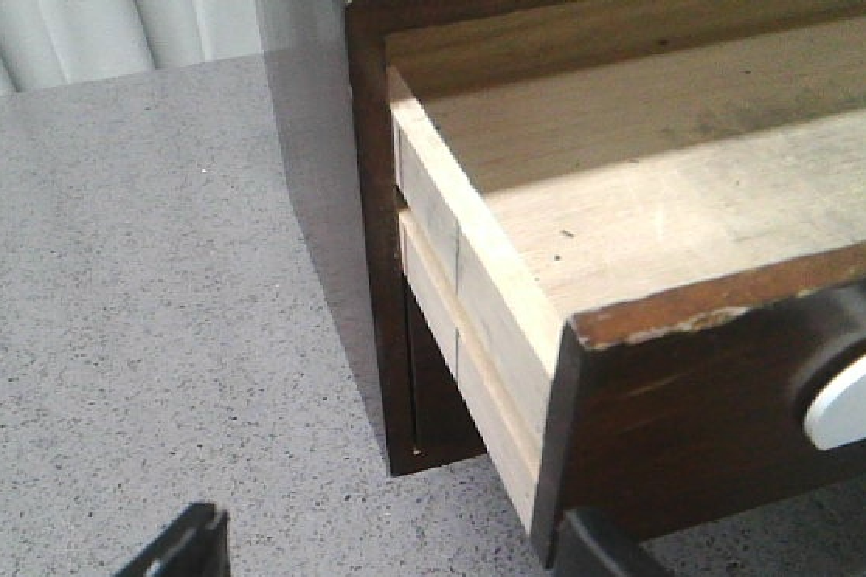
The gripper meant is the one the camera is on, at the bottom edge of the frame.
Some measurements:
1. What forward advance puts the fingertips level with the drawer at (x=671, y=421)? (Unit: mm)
Approx. 38 millimeters
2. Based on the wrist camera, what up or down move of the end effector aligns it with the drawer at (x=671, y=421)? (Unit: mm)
Up: 4 millimeters
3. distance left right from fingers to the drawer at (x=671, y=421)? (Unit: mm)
Right: 56 millimeters
